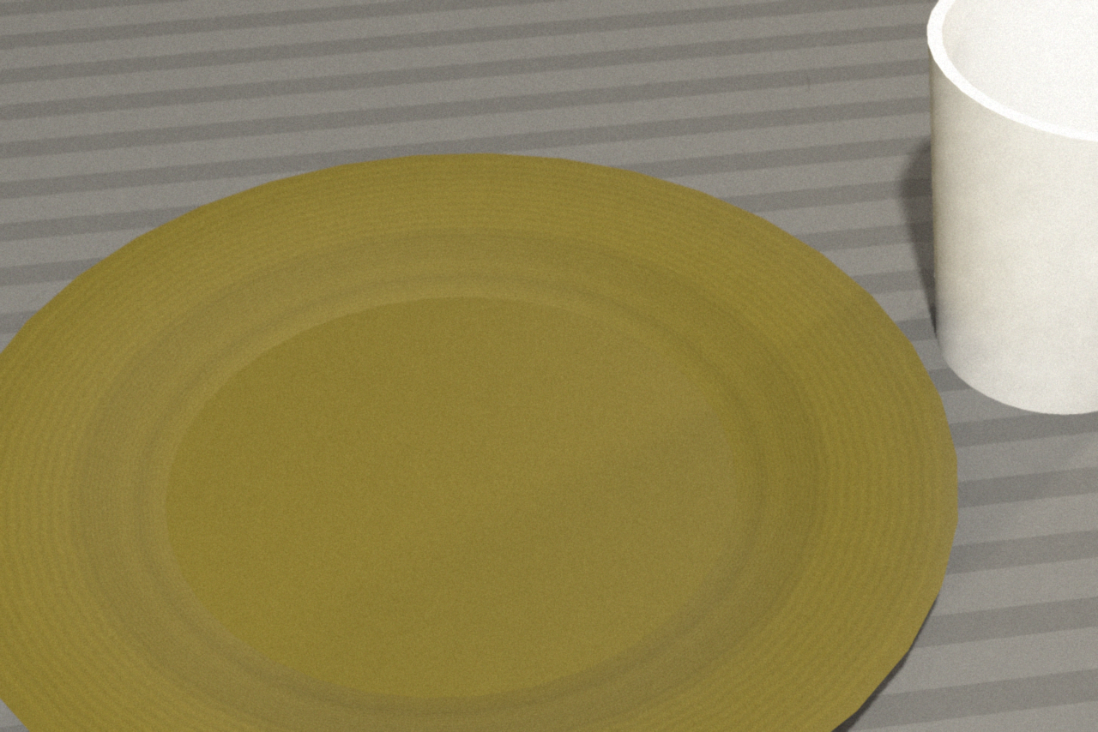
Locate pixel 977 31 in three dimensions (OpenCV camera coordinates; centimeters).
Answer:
(9.8, -7.6, 46.1)

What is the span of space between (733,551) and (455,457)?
0.068m

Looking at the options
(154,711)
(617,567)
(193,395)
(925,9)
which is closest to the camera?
(154,711)

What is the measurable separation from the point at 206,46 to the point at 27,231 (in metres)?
0.096

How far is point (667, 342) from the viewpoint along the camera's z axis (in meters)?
0.483

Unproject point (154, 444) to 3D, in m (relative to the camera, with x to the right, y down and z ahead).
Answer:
(-0.089, 0.018, 0.458)

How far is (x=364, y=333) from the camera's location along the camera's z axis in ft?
1.604

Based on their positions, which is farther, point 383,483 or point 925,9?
point 925,9

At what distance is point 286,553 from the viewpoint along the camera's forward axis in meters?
0.434

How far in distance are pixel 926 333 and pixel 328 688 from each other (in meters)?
0.177

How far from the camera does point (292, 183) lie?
20.42 inches

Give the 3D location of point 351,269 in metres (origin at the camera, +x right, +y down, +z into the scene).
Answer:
(-0.049, -0.024, 0.501)

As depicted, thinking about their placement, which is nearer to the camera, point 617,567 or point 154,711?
point 154,711

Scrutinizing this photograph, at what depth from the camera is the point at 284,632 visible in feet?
1.368

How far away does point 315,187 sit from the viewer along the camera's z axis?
0.518 meters

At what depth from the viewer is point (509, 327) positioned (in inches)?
19.29

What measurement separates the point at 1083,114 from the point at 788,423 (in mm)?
106

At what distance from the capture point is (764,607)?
41.2cm

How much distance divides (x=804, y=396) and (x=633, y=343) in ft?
0.154

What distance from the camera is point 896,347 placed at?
0.467 m

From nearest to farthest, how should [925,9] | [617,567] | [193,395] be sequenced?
[617,567]
[193,395]
[925,9]

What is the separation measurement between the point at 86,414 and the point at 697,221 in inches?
6.19
